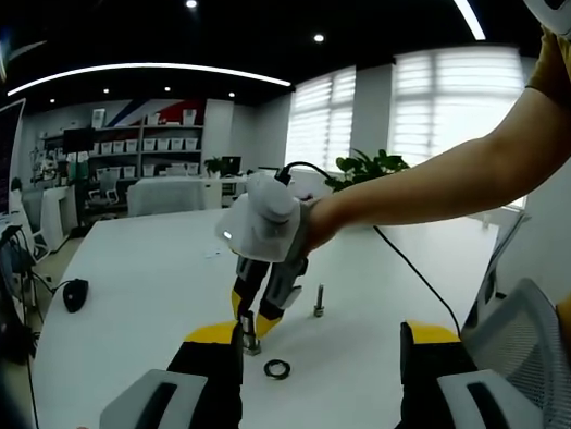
### Relative to the surface at (286,353), how far back does the small bolt at (320,301) sit?
0.092 m.

### camera to the loose washer at (269,367) distance pls
0.259 m.

### Depth of the big bolt at (250,343) from the viewer?
0.283 m.

### Say the depth of the surface at (478,388).
0.037 m.

### What is the Euclidean distance between the surface at (364,240) and the big bolt at (250,343)?
0.674 m.

### How far is the surface at (369,384) from where the picture was taken?
0.223 m.

